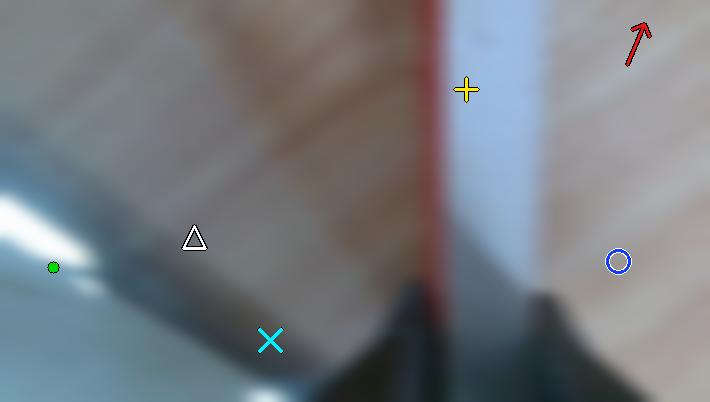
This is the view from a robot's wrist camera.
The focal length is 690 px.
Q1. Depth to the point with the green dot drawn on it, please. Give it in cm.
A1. 14.1

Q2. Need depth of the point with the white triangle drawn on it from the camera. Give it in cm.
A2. 14.4

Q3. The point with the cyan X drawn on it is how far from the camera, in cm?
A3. 15.3

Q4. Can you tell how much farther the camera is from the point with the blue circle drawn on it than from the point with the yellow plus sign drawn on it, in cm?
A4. 4.8

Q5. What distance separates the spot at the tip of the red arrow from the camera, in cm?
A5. 13.2

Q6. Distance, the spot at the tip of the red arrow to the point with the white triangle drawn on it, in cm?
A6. 10.0

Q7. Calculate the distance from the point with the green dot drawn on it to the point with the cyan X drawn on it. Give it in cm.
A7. 4.3

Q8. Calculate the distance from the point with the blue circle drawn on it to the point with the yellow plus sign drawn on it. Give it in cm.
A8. 7.2

